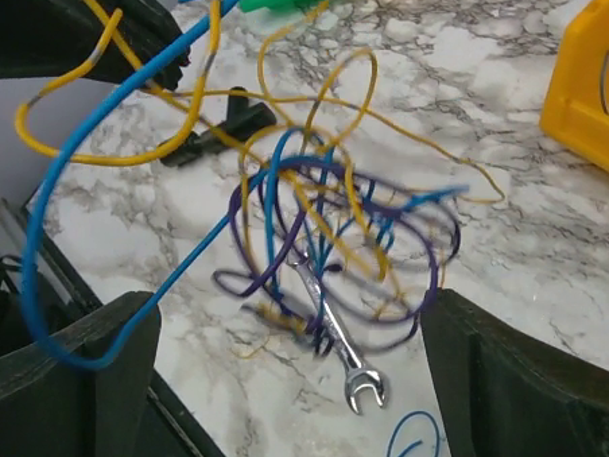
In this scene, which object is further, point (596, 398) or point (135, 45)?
point (135, 45)

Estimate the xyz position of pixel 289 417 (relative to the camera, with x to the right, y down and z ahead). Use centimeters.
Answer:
(-1.1, 13.0, 36.3)

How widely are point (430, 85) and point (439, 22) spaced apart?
0.07m

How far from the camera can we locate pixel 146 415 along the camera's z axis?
0.43m

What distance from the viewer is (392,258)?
1.227 ft

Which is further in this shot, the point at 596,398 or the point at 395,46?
the point at 395,46

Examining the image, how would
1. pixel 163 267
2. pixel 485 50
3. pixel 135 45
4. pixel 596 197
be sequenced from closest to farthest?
pixel 135 45 → pixel 596 197 → pixel 485 50 → pixel 163 267

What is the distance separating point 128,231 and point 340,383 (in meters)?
0.30

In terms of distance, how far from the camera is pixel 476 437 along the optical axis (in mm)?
102

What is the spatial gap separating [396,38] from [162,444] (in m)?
0.39

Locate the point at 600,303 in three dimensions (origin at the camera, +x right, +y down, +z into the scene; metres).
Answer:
(0.166, 0.042, 0.292)

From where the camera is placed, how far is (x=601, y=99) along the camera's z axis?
30.1cm

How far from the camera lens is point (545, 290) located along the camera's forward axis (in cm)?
31.0

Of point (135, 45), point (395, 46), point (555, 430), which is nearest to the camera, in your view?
point (555, 430)

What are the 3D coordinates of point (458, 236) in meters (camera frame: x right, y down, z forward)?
(0.104, 0.005, 0.355)

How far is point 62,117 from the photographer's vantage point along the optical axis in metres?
0.74

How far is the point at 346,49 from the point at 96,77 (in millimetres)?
404

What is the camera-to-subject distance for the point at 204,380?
41.6 cm

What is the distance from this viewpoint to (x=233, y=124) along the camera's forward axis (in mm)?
500

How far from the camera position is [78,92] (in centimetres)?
74.2

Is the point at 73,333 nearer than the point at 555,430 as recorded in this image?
No

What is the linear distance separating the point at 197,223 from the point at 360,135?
0.17m

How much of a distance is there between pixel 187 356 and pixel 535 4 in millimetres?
393
